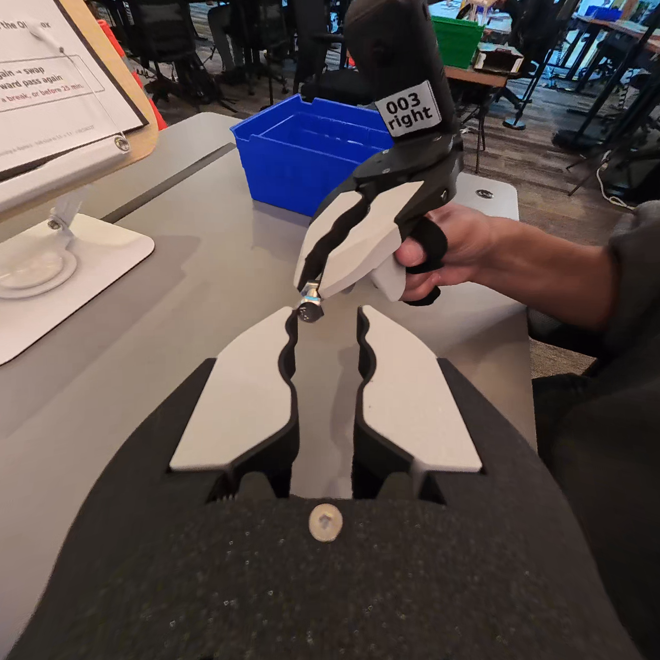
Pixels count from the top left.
(1) Estimate the real-world distance between point (190, 82) and point (32, 533). No need to be exact. Use a full sentence.
Solution: The distance of point (190, 82) from point (32, 533) is about 12 ft.
(2) Estimate the real-world distance between point (106, 72) and point (569, 355). No need to be exact. Use a full sentence.
Solution: The distance of point (106, 72) from point (569, 355) is about 5 ft.
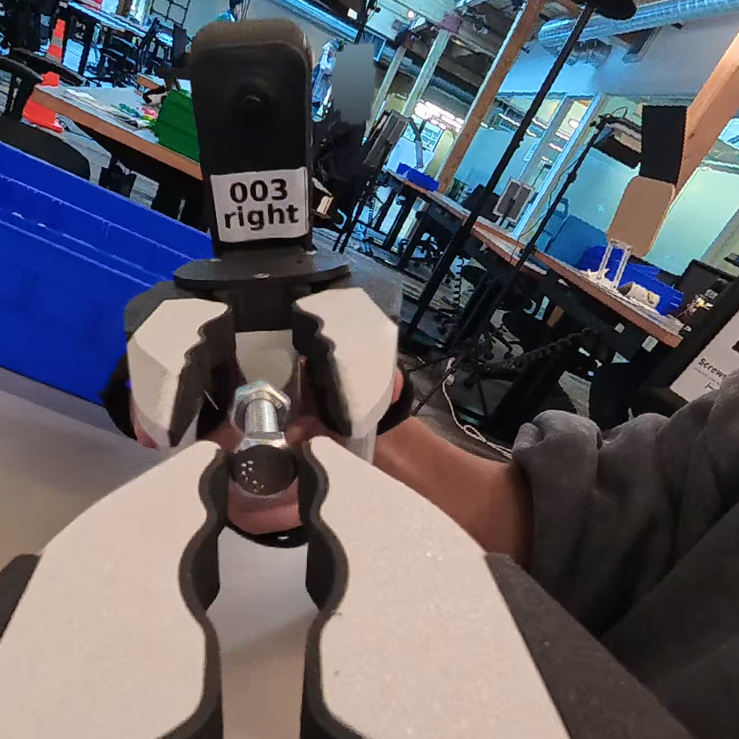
(3) Estimate the real-world distance between point (252, 261) and point (616, 136). No need to be exact. Use a full sentence.
Solution: The distance of point (252, 261) from point (616, 136) is about 10 ft.
(4) Estimate the real-world distance between point (153, 158) and point (581, 293). No need to be exact. Use a full sentence.
Solution: The distance of point (153, 158) from point (581, 293) is about 6 ft.
